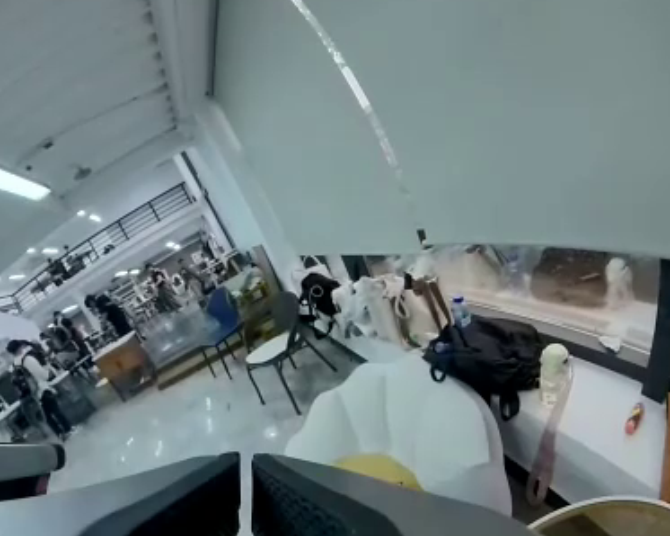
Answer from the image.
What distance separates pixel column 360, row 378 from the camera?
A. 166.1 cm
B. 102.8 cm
B
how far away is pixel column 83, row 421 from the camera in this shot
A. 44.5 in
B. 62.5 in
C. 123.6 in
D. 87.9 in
D
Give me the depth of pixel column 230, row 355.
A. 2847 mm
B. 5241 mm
A
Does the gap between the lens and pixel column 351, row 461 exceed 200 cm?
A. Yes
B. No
B
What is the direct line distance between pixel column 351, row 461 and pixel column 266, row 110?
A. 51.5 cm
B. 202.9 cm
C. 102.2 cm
B
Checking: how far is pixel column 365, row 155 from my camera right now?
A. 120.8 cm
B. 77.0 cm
A
